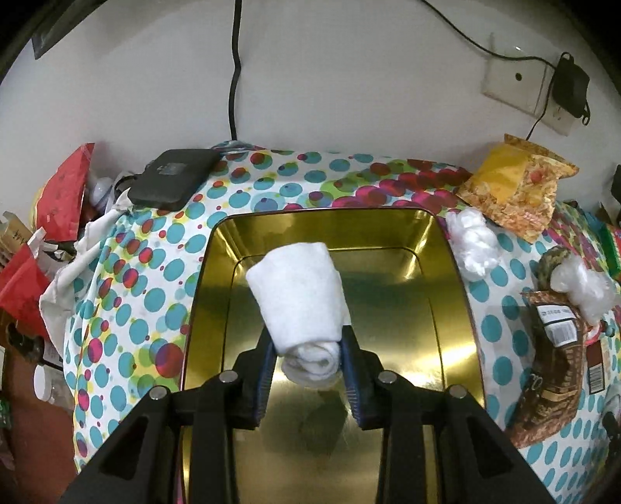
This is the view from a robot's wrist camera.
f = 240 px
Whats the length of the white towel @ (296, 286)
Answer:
7.1 centimetres
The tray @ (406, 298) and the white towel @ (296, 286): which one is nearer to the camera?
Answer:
the white towel
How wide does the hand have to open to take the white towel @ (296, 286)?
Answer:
3.8 centimetres
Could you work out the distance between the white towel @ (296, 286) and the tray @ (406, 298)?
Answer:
10.1 centimetres
